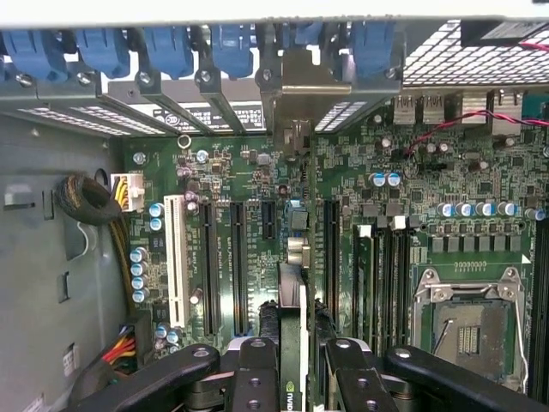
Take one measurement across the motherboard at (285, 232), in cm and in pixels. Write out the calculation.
Real size ≈ 27.3 cm
Edge pixels: (130, 219), (533, 255)
Apparent size = √((533 − 130)² + (255 − 219)²) = 405 px
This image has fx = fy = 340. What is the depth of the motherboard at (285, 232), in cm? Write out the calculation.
Distance from the camera = focal length × real size / apparent size = 340 × 27.3 / 405 = 22.9 cm
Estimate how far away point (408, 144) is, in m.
0.220
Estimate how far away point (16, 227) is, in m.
0.140
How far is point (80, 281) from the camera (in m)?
0.183
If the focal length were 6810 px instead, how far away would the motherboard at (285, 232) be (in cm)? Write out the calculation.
Distance from the camera = focal length × real size / apparent size = 6810 × 27.3 / 405 = 459.0 cm
